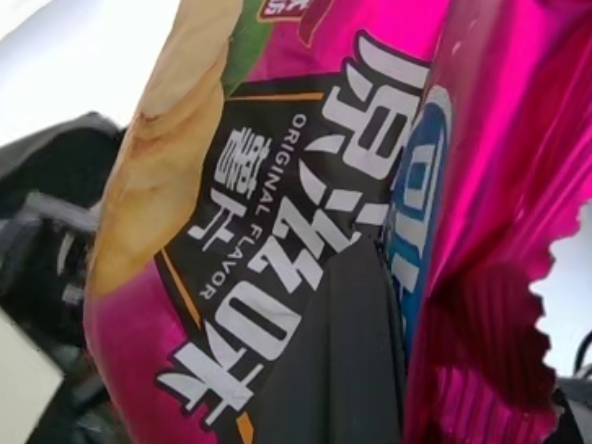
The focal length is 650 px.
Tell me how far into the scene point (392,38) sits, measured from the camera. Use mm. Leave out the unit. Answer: 109
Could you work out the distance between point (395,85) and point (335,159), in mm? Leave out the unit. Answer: 18
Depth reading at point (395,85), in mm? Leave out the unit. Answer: 108
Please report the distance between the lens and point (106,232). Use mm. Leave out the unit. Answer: 161
